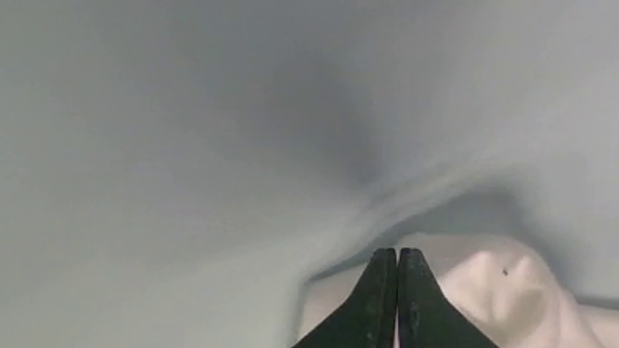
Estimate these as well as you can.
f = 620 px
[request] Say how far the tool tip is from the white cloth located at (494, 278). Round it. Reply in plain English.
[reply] It measures 0.04 m.
